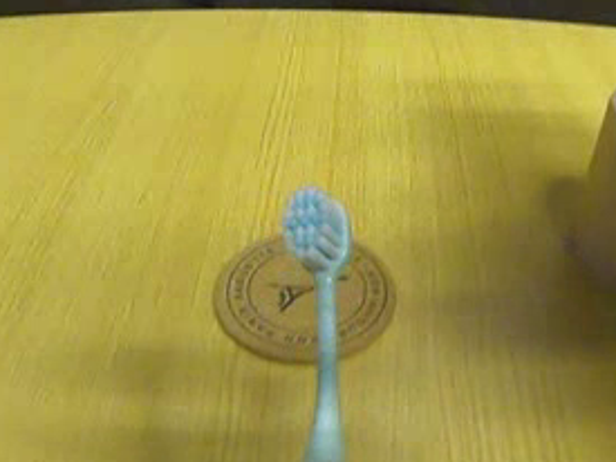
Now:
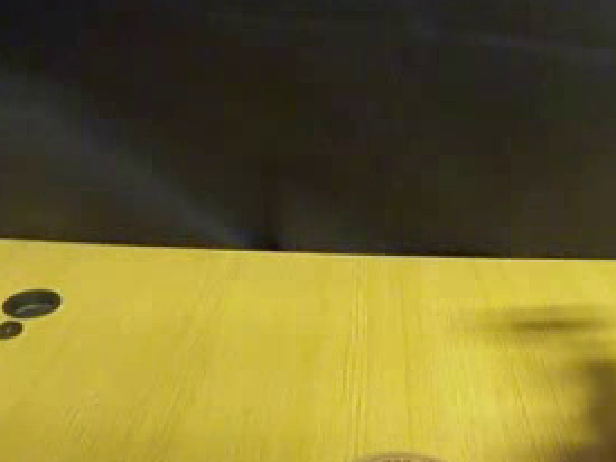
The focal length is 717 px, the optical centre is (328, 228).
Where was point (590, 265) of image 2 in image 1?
[556, 27]
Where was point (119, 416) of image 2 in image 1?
[11, 202]
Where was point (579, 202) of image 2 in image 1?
out of view
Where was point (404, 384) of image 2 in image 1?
[325, 156]
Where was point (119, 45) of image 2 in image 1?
out of view
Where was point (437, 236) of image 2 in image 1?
out of view
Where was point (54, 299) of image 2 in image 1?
out of view
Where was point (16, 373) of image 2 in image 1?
out of view
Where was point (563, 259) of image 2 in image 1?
[528, 27]
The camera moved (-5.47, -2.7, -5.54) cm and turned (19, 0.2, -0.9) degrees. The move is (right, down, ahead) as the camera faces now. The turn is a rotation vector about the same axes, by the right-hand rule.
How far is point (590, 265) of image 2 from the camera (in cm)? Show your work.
In image 1: (556, 27)
Lens distortion: too large to triangulate
Depth ≈ 64.8 cm
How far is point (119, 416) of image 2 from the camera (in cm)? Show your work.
In image 1: (11, 202)
Lens distortion: too large to triangulate
Depth ≈ 43.3 cm
